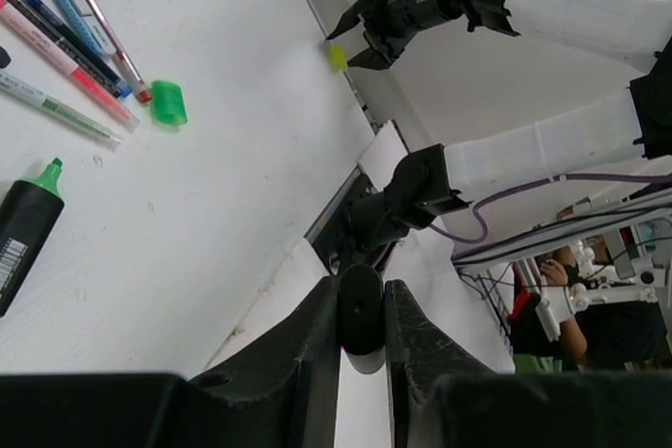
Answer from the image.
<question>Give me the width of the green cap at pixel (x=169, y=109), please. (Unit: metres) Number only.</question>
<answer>0.024</answer>
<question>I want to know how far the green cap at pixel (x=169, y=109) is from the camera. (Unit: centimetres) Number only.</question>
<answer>38.4</answer>
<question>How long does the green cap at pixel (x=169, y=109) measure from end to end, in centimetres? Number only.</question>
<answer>3.5</answer>
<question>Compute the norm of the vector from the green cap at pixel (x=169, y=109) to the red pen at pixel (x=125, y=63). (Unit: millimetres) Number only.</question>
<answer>44</answer>
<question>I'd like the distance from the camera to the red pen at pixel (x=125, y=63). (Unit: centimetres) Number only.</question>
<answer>36.4</answer>
